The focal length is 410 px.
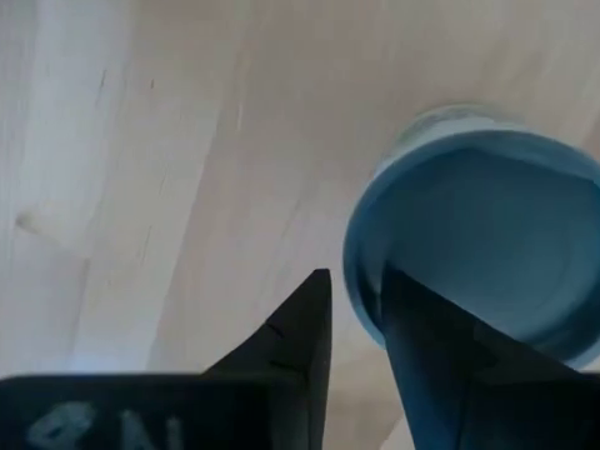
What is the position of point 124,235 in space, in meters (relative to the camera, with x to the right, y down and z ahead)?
(-0.090, 0.005, 0.210)

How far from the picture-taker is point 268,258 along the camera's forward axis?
7.65 inches

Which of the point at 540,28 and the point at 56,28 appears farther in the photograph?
the point at 56,28

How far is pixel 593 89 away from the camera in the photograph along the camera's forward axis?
14.1 cm

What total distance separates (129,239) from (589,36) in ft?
0.708

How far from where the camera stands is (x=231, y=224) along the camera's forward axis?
0.193m

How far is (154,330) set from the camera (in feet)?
0.739

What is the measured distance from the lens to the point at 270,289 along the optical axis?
0.653ft

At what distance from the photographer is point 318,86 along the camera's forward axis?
6.46 inches

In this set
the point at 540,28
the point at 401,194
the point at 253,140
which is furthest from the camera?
the point at 253,140

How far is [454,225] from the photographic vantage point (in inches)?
4.34

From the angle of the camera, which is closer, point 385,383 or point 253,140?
point 253,140

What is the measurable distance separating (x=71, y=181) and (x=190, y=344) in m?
0.105

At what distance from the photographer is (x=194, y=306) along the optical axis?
214 mm

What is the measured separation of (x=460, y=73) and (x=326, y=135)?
0.057m

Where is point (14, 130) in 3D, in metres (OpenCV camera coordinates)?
(-0.144, -0.048, 0.206)

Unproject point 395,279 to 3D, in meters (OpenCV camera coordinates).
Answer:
(0.023, 0.013, 0.098)

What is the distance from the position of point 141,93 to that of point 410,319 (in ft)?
0.520

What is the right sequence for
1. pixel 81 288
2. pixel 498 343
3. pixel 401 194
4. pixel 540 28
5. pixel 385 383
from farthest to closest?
1. pixel 81 288
2. pixel 385 383
3. pixel 540 28
4. pixel 401 194
5. pixel 498 343

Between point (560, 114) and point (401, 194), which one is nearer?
point (401, 194)

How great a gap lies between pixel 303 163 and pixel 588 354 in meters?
0.121

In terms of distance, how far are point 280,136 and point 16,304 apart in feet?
0.642

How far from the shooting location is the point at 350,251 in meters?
0.110
